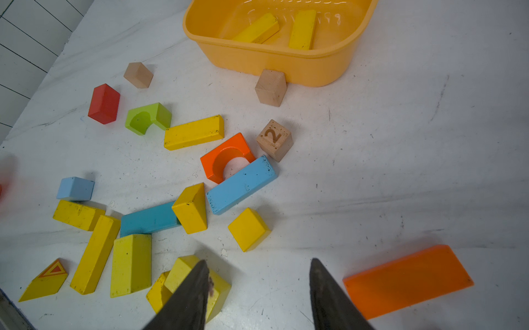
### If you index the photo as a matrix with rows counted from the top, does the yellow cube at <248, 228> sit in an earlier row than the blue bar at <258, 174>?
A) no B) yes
A) no

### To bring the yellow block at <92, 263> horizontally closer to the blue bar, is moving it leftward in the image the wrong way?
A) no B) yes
B) yes

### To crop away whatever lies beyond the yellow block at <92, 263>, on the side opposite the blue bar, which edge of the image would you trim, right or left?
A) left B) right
A) left

